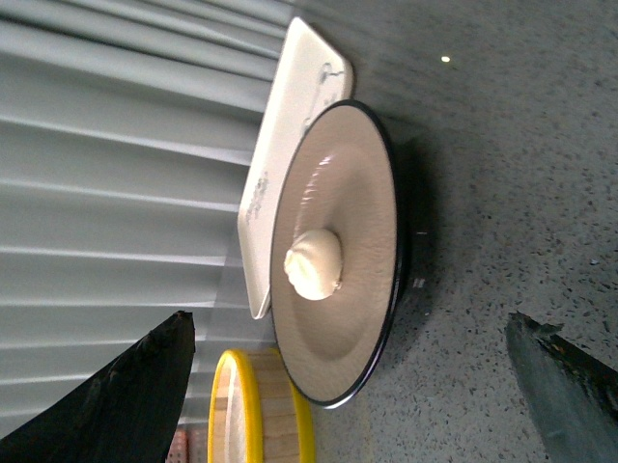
**Does the hand's line of travel pass the beige black-rimmed plate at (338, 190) at a distance of 4 cm or less? Answer yes or no.**
No.

**By how much should the gripper move forward to bring its tips level with the beige black-rimmed plate? (Unit: centimeters)**
22.5 cm.

